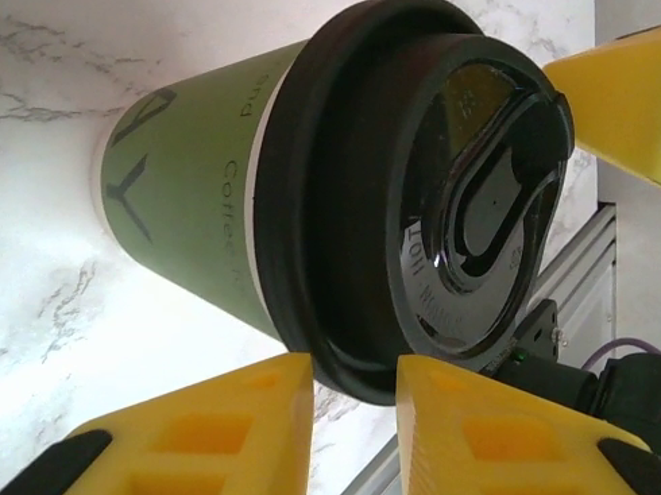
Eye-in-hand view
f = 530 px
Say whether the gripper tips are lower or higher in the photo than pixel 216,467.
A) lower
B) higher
B)
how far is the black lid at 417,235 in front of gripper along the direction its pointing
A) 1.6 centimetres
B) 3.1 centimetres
A)
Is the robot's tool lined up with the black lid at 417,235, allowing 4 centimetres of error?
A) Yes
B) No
A)
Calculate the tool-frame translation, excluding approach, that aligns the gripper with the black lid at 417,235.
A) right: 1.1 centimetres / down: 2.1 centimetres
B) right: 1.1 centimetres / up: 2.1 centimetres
B)
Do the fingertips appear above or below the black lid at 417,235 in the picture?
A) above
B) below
B)
